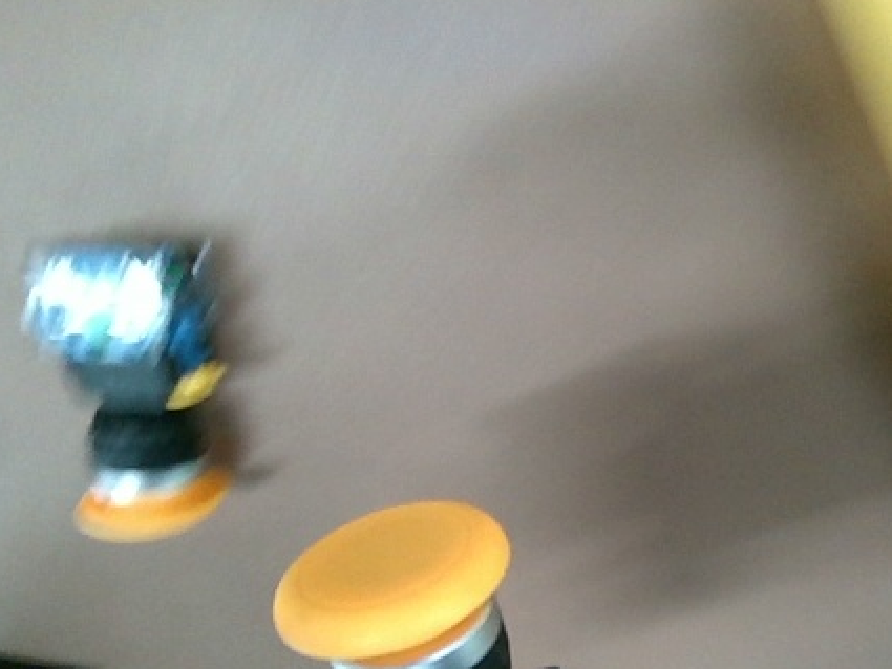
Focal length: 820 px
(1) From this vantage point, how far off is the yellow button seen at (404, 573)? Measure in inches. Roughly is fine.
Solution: 5
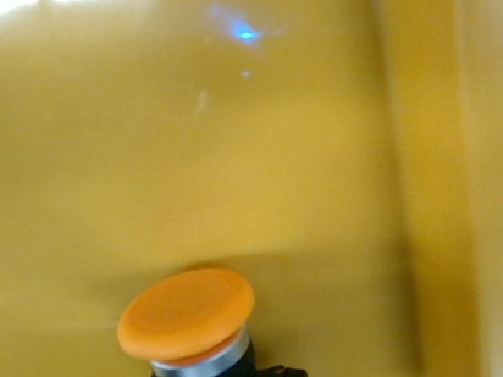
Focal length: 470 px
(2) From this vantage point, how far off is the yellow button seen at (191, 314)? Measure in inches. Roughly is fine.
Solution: 5
